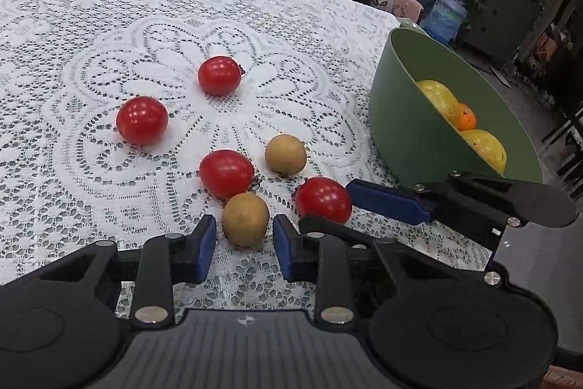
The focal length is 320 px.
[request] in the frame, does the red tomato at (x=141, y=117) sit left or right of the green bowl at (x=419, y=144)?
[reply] left
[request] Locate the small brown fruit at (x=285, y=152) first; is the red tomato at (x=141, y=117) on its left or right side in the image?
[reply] left
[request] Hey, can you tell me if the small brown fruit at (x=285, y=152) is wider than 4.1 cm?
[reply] no
